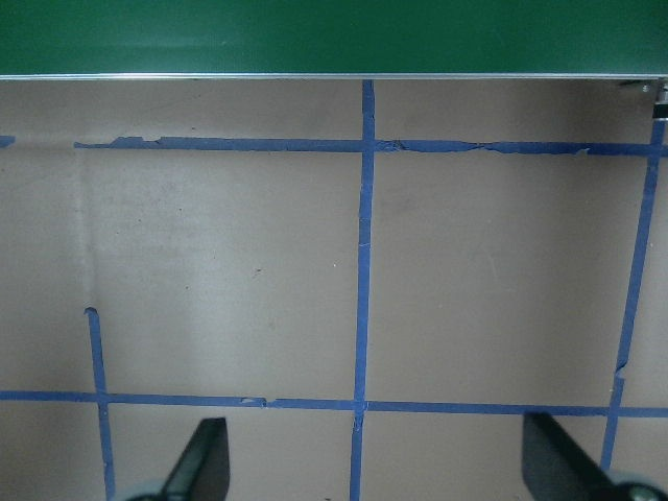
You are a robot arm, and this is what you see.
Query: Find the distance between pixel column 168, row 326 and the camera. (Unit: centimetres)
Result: 44.8 centimetres
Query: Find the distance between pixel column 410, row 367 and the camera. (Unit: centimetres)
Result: 45.1 centimetres
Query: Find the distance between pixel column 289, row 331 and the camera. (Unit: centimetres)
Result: 44.7 centimetres
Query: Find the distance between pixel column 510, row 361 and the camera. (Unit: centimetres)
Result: 44.7 centimetres
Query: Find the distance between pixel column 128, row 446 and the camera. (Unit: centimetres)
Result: 47.7 centimetres
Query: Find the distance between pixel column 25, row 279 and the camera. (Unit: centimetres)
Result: 44.2 centimetres
